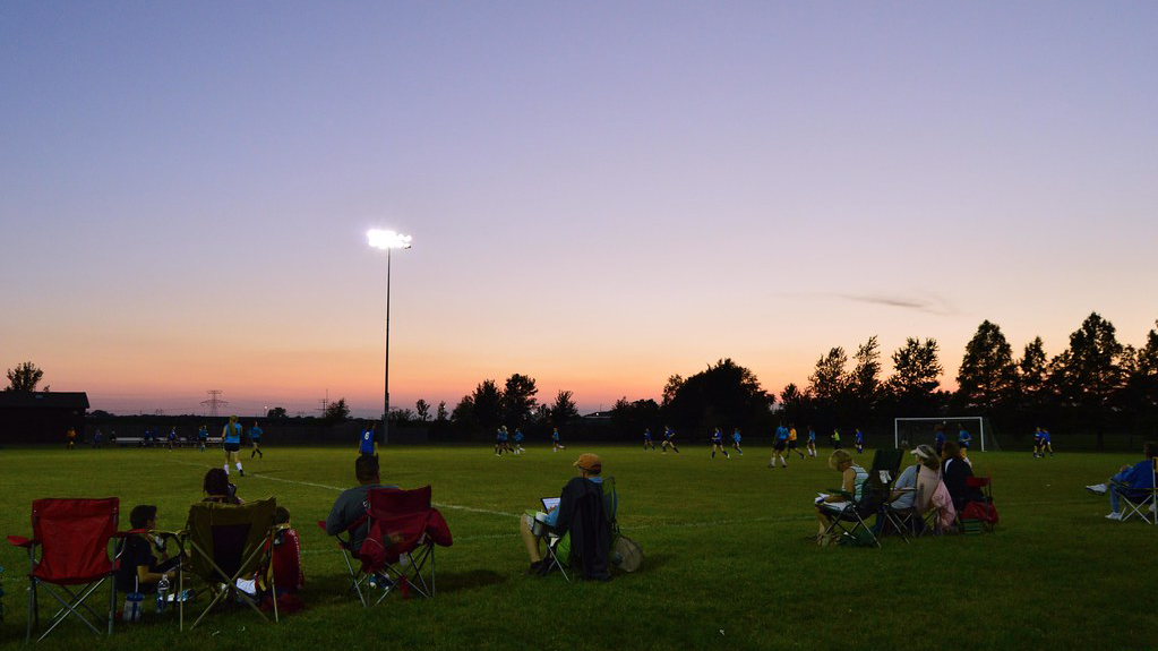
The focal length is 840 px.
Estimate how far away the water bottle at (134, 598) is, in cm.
711.7
